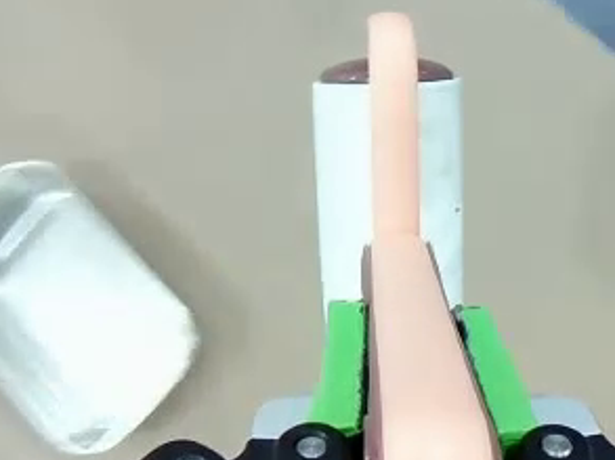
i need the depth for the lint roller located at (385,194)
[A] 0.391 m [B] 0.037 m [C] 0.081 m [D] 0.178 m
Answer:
D
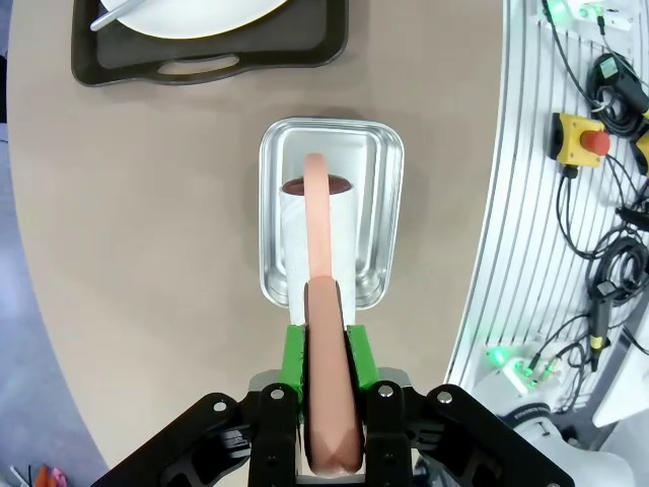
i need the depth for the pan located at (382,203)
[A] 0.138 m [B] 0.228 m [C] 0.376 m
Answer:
C
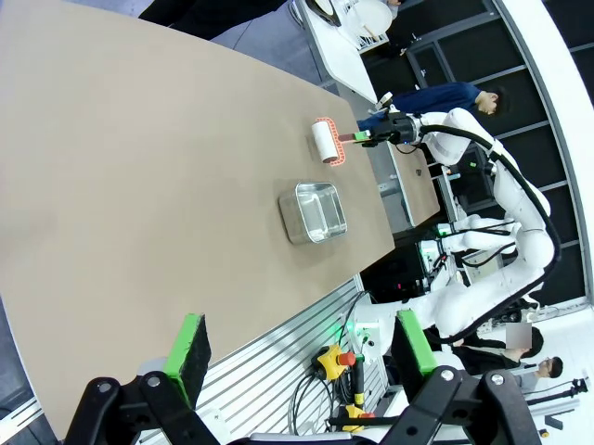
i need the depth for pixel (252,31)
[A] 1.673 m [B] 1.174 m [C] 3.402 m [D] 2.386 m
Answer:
D
